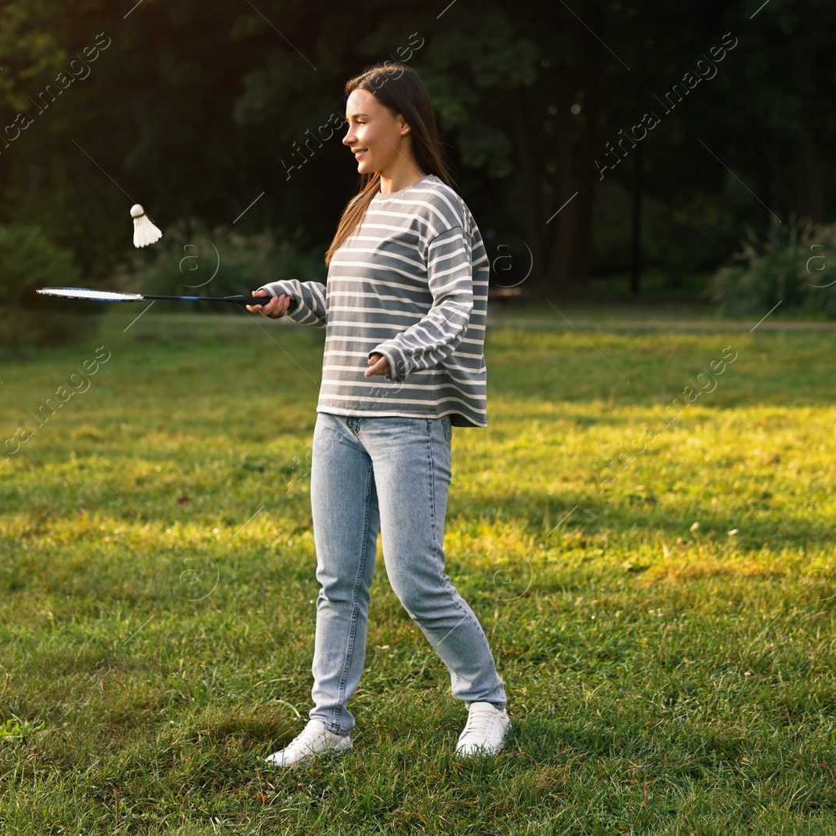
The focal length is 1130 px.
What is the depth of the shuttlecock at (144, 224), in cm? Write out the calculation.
Edge pixels: (139, 204), (139, 247)
Physical size ≈ 11.9 cm
Size in pixels = 247 - 204 = 43 px
Distance from the camera = focal length · physical size / size in pixels = 1130 · 11.9 / 43 = 312.7 cm
